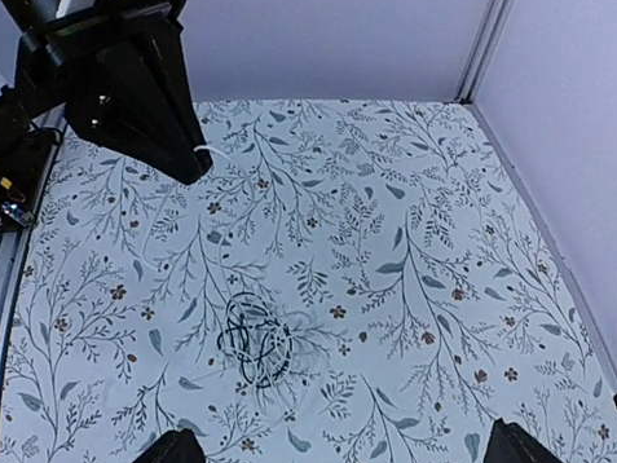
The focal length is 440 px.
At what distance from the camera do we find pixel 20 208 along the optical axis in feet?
1.648

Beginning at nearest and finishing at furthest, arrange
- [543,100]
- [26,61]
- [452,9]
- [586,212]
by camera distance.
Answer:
[26,61]
[586,212]
[543,100]
[452,9]

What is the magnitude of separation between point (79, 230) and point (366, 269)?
364 millimetres

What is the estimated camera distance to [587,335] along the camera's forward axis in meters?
0.483

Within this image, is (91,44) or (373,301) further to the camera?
(373,301)

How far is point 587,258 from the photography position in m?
0.527

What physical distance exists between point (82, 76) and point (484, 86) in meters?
0.746

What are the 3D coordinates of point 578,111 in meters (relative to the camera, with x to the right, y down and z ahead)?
(0.377, -0.169, 0.522)

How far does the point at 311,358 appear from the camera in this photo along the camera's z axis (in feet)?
1.457

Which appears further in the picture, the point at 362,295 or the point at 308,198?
the point at 308,198

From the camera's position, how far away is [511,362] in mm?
455

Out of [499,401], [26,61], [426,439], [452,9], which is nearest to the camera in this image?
[26,61]

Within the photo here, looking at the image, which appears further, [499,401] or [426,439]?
[499,401]

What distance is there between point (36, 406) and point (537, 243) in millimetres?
659

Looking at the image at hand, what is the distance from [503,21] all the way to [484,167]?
10.79 inches

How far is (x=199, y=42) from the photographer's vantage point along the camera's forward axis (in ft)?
2.194

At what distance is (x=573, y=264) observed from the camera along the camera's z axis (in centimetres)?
55.4

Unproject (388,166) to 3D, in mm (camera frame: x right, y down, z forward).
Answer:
(117, -96, 636)

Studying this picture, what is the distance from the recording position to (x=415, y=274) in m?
0.520

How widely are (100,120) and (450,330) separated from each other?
0.418 m

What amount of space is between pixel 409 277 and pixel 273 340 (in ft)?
0.593

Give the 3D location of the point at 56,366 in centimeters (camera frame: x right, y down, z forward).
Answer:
(-26.9, 14.3, 40.3)

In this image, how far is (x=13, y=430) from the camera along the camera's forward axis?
0.352 metres
